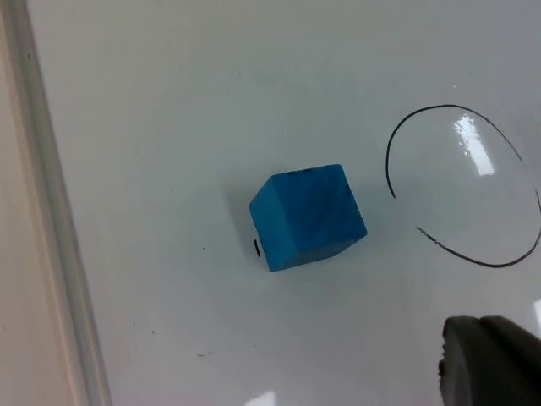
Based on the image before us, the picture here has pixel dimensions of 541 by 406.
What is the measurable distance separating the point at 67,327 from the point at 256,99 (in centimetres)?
20.8

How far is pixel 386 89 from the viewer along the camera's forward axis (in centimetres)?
44.0

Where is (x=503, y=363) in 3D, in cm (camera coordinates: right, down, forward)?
(4.1, 2.7, 9.4)

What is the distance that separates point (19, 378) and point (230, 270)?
0.130 metres

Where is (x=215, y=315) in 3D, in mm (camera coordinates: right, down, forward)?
(-36, 63, 316)

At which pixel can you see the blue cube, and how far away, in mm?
[307,216], 305 mm

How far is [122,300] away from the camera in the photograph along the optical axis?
11.90 inches

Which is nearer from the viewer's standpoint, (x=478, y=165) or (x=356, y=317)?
(x=356, y=317)

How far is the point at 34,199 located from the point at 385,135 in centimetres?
26.1

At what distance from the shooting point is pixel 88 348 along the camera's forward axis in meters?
0.286

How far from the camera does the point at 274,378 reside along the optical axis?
0.312 metres

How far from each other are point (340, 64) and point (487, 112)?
144mm

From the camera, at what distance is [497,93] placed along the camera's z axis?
0.484 metres

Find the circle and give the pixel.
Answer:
(473, 182)

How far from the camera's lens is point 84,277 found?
0.988ft

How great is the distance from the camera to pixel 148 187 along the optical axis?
1.103 ft

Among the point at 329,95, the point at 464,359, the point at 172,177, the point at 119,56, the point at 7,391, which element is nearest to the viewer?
the point at 464,359

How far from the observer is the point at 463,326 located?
0.362 ft

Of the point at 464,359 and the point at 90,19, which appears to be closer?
the point at 464,359
